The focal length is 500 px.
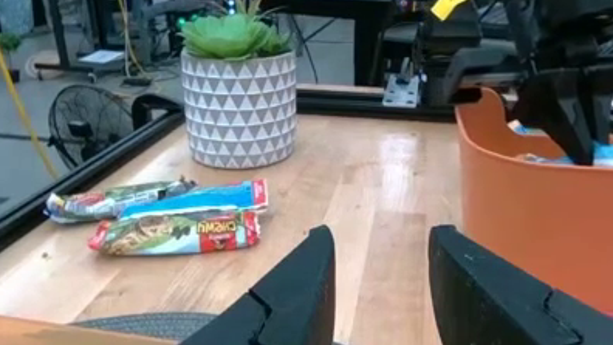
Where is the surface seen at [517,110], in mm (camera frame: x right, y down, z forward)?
(162, -47, 374)

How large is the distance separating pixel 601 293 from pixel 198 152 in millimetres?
432

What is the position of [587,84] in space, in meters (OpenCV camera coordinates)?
(0.204, -0.064, 0.350)

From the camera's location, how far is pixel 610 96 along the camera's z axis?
1.158 feet

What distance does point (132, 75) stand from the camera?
3.612 meters

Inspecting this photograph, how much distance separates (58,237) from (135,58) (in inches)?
136.51

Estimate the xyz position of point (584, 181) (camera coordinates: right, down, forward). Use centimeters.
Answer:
(15.9, 0.5, 27.8)

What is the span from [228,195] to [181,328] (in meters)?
0.147

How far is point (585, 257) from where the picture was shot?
301mm

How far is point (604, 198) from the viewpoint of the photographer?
0.918 ft

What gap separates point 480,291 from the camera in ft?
0.254

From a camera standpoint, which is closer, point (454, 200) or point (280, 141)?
point (454, 200)

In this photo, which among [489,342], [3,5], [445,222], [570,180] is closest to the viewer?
[489,342]

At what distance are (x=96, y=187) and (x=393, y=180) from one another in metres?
0.318

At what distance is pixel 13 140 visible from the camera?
9.754 ft

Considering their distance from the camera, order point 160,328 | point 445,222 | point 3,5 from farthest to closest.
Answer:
point 3,5
point 445,222
point 160,328

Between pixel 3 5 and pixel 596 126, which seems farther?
pixel 3 5

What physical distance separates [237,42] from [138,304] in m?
0.286

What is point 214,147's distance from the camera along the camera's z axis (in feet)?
1.874

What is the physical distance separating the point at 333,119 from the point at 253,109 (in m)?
0.206

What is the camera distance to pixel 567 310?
68mm

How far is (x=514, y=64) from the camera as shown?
0.356 metres

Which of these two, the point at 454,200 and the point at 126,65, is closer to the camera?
the point at 454,200
